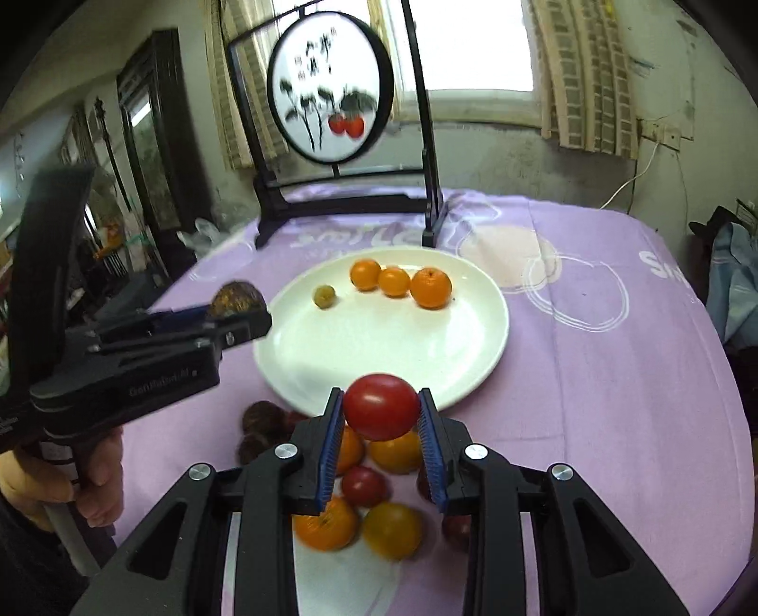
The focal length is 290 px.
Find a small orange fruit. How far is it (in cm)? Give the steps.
Position in the image: (430, 285)
Edges: (410, 288), (452, 288)
Span in the image = 452 - 410 = 42 px
Physical span: about 4.6 cm
Depth = focal length * physical span / span in the image = 290 * 4.6 / 42 = 31.8 cm
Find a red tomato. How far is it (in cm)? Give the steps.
Position in the image: (380, 405)
Edges: (343, 407), (419, 407)
Span in the image = 419 - 343 = 76 px
Physical span: about 3.0 cm
Depth = focal length * physical span / span in the image = 290 * 3.0 / 76 = 11.4 cm
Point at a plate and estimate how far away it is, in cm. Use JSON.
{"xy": [311, 351], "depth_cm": 29.8}
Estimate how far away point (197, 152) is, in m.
1.176
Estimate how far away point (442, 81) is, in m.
0.751
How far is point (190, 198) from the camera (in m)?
1.238
